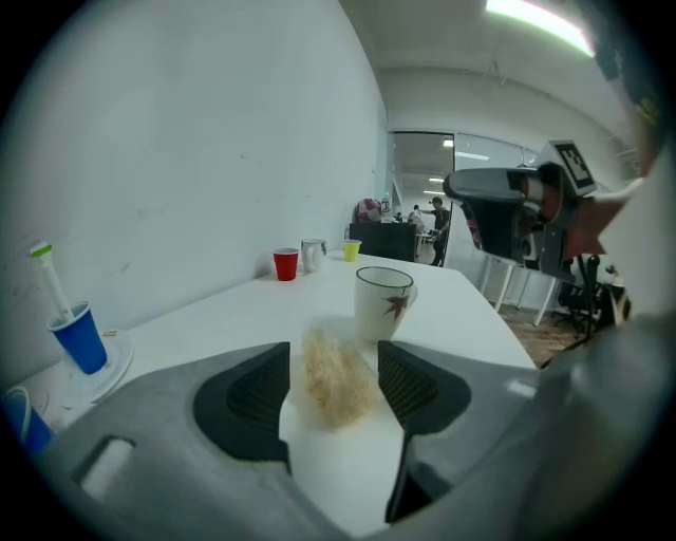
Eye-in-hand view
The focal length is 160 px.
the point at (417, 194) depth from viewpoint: 350.9 cm
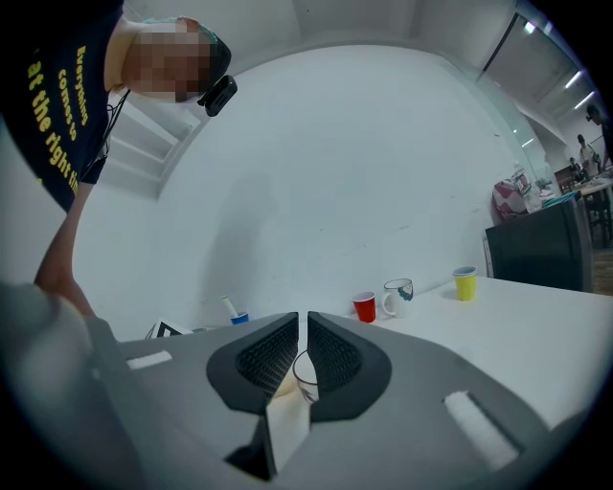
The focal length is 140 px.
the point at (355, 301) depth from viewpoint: 38.4 cm
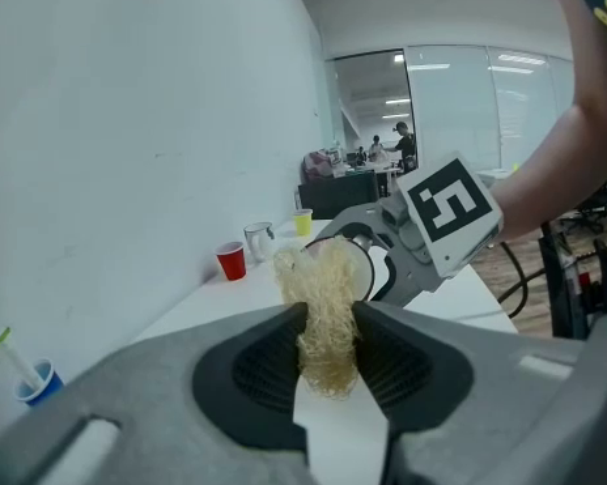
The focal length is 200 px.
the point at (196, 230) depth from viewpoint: 47.1 cm
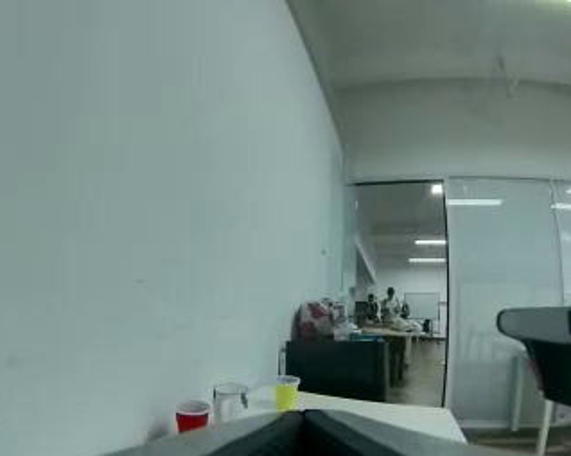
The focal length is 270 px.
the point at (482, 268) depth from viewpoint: 211.3 cm
